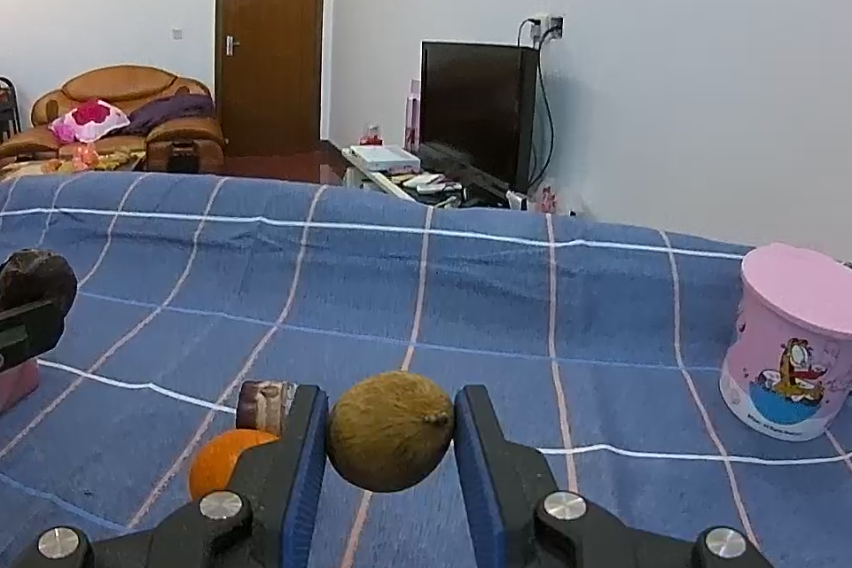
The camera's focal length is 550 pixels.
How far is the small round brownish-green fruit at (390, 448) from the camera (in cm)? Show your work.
Actual size ≈ 2.6 cm
Edge pixels: (390, 371), (390, 492)
Size in the image = 492 - 371 = 121 px
Depth = focal length · actual size / size in the image = 550 · 2.6 / 121 = 11.8 cm
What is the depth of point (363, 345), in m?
0.335
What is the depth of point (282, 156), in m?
4.378
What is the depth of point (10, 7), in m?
3.196
